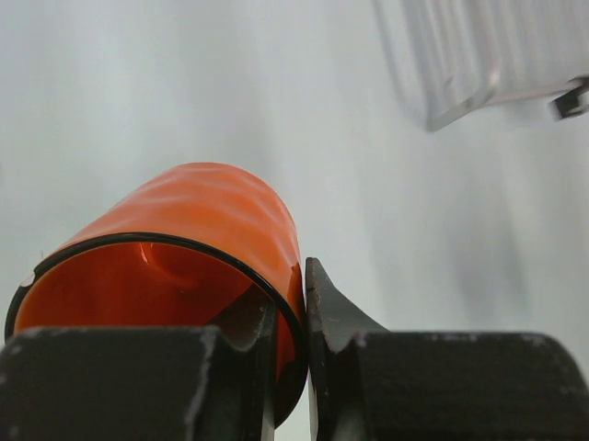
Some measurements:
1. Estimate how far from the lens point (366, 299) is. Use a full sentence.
The estimated depth of point (366, 299) from the camera is 0.347 metres.
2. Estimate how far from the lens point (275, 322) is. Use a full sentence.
The estimated depth of point (275, 322) from the camera is 0.095 metres.
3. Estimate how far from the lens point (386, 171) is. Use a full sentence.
The estimated depth of point (386, 171) from the camera is 0.353 metres.
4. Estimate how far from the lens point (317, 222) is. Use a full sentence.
The estimated depth of point (317, 222) from the camera is 0.343 metres.
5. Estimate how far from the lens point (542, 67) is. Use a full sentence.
The estimated depth of point (542, 67) from the camera is 0.377 metres.
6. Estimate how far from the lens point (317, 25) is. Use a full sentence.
The estimated depth of point (317, 25) from the camera is 0.348 metres.
